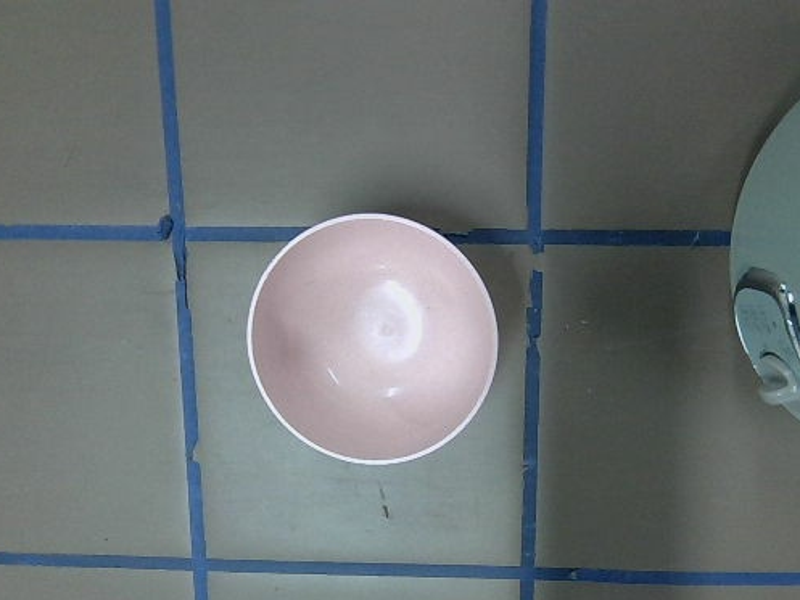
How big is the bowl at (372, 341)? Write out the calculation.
Actual span ≈ 15.0 cm
Opposite edges: (372, 214), (372, 464)
Apparent span = 464 - 214 = 250 px
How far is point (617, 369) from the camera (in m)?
0.505
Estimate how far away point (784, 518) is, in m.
0.518
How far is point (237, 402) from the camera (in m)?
0.523
